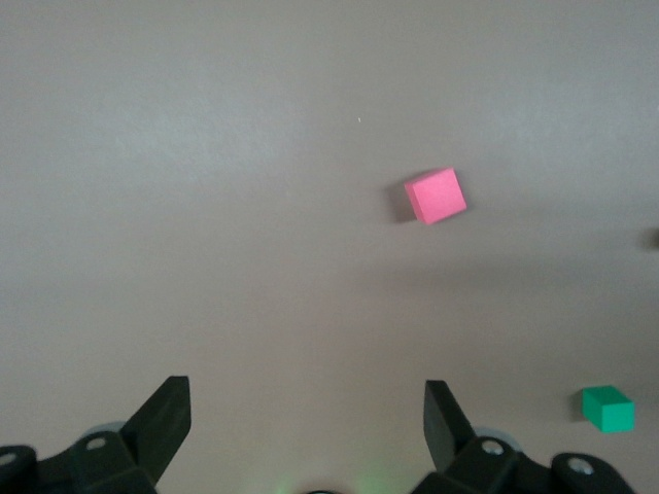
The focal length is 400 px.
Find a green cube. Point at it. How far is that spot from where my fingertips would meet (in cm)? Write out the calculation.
Where the fingertips would meet: pixel (307, 402), depth ≈ 16.4 cm
Green cube: pixel (608, 407), depth ≈ 61.6 cm
Ahead = object depth - fingertip depth = 61.6 - 16.4 = 45.2 cm
Right of the fingertips ≈ 43.9 cm
Down from the fingertips ≈ 18.0 cm
Total distance = √(ahead² + right² + down²) = √(45.2² + 43.9² + 18.0²) = 65.5 cm
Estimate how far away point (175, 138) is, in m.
0.584
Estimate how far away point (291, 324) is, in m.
0.643
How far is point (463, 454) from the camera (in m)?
0.105
